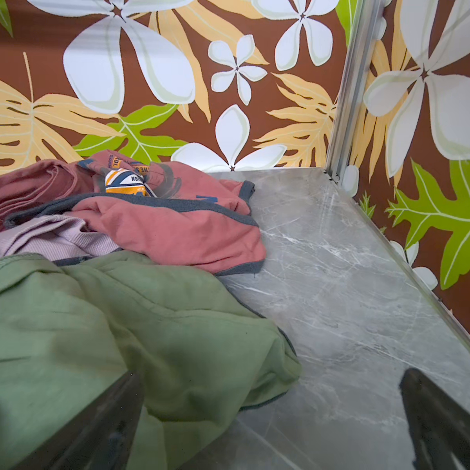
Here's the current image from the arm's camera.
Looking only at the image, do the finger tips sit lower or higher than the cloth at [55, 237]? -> lower
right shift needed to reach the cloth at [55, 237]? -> no
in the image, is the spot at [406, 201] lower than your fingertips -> no
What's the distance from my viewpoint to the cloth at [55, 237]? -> 25.1 centimeters
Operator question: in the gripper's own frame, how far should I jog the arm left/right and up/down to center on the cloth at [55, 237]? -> left by 20.1 centimeters, down by 2.9 centimeters
